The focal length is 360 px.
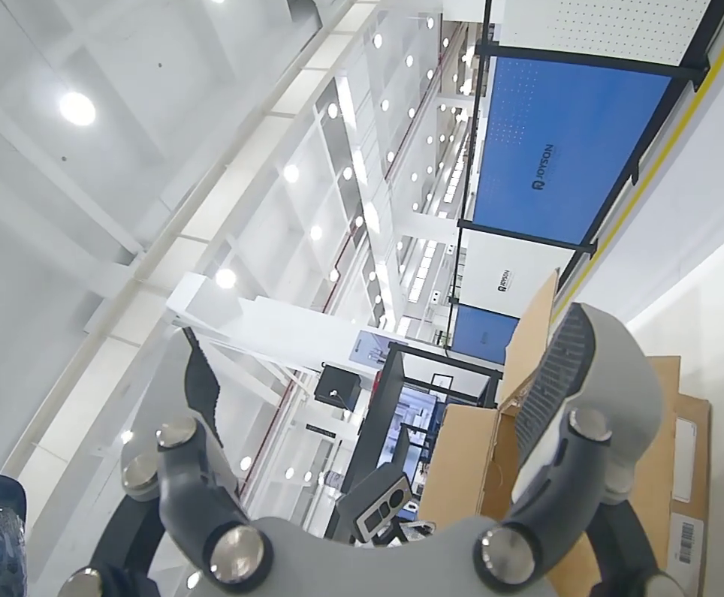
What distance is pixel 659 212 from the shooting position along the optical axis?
1840 mm

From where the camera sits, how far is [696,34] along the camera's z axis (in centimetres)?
148.0

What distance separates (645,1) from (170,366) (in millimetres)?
2390

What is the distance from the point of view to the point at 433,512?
0.638 m

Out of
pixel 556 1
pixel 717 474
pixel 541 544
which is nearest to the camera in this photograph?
pixel 541 544

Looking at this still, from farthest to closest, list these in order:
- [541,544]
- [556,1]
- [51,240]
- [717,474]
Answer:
[51,240] > [556,1] > [717,474] > [541,544]

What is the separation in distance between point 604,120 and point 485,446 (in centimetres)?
235.7

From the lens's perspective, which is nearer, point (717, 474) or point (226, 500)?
point (226, 500)

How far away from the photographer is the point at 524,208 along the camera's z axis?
2.982 meters

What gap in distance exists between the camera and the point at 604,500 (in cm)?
7.3

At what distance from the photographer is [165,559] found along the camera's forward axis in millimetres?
4589

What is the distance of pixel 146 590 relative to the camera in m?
0.071

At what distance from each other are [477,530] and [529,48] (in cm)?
245.3

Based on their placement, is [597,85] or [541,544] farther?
[597,85]

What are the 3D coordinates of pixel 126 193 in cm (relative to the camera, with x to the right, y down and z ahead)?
(-242.6, -105.1, 383.9)

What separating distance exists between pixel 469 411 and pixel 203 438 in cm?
66.3

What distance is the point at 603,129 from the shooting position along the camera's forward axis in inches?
83.61

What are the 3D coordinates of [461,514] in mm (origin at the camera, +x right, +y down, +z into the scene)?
(166, 369, 604)

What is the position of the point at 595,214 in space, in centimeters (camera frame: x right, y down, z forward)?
(188.5, -65.5, 276.3)

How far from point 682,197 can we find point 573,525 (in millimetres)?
2230

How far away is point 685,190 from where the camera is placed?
62.31 inches

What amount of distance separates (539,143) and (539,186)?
1.387 feet
